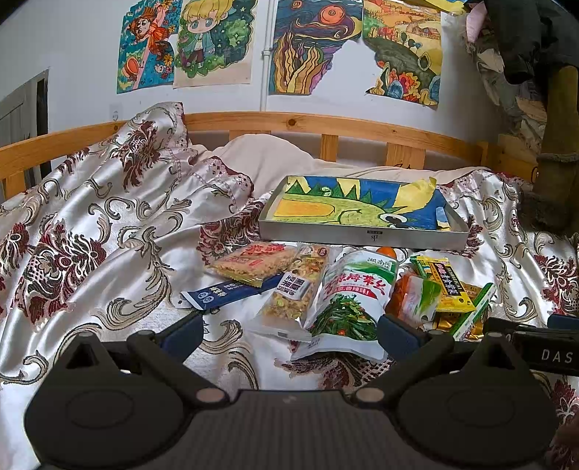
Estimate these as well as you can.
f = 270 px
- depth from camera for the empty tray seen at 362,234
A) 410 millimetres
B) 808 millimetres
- A)
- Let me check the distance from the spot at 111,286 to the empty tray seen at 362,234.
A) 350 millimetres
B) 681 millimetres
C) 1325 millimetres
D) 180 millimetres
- A)
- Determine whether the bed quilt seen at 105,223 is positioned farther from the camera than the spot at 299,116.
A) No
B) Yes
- A)
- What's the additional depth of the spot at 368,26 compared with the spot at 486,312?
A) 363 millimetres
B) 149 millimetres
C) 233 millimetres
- A)
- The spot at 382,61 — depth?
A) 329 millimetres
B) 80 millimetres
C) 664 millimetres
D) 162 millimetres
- C)
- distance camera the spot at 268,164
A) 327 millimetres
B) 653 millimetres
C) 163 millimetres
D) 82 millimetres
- B)
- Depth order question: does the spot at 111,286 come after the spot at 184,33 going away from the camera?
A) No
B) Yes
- A)
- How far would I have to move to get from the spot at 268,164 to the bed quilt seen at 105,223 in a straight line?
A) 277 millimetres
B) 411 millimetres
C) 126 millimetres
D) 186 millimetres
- B)
